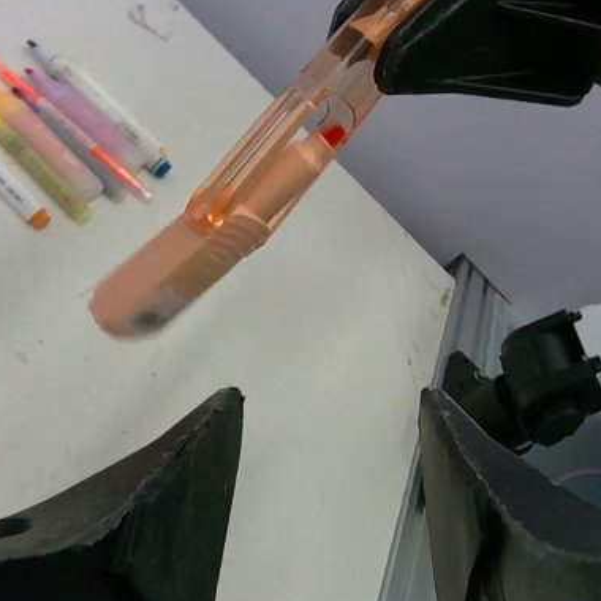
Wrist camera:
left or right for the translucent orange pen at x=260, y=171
Pretty sure it's left.

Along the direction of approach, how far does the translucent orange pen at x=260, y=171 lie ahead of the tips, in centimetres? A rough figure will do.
Around 4 centimetres forward.

